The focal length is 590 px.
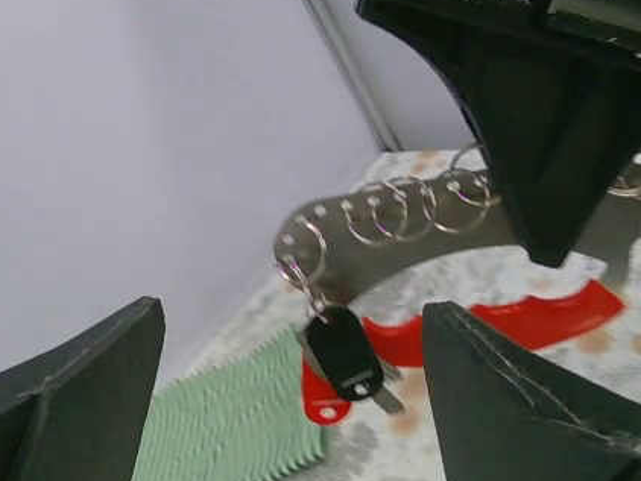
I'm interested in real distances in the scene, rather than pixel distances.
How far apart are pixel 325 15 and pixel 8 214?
54.0cm

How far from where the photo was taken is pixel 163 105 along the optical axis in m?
0.763

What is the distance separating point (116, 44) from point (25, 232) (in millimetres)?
253

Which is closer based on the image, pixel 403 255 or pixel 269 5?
pixel 403 255

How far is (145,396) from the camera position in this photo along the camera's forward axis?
0.129 m

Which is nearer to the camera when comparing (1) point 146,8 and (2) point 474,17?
(2) point 474,17

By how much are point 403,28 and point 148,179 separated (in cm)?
63.5

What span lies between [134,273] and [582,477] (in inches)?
29.28

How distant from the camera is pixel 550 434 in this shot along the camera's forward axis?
74 mm

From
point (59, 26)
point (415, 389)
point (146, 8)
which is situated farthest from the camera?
point (146, 8)

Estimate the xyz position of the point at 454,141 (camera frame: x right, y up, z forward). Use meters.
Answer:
(0.210, 0.155, 0.933)

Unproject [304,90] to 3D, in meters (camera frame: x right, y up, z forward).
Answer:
(-0.025, 0.232, 0.913)

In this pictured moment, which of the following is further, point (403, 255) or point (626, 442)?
point (403, 255)

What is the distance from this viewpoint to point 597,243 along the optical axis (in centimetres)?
23.1

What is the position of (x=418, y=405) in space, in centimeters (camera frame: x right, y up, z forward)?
(8.9, -15.1, 54.1)

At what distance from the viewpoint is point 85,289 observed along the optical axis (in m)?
0.718

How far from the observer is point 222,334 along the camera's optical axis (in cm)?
80.2

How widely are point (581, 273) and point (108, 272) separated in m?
0.542

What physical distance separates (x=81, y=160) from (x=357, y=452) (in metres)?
0.463

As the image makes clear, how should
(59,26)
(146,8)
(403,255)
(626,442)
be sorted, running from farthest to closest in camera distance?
(146,8) > (59,26) > (403,255) > (626,442)

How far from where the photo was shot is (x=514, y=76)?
188 mm

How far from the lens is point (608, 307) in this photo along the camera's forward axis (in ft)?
0.800

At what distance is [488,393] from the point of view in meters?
0.099
